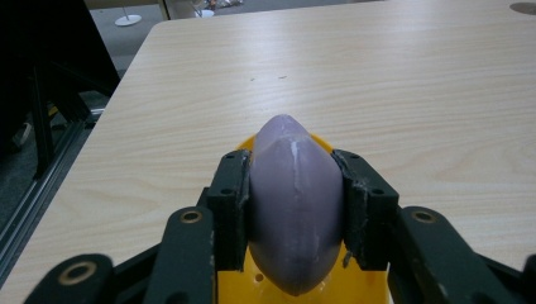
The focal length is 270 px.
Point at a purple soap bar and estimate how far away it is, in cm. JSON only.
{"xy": [295, 171], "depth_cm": 7.7}
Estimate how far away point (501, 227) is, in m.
0.167
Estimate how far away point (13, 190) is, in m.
1.015
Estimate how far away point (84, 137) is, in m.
1.229
